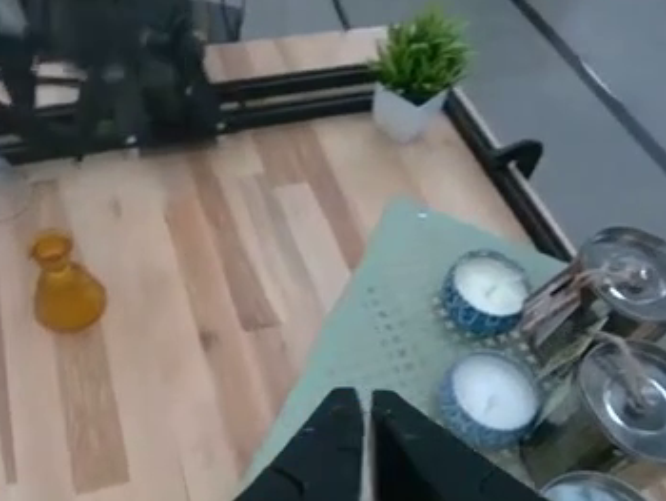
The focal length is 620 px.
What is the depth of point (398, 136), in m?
0.789
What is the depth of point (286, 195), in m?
0.722
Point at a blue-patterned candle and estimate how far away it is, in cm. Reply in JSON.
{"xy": [486, 288], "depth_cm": 44.0}
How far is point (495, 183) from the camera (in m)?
0.764
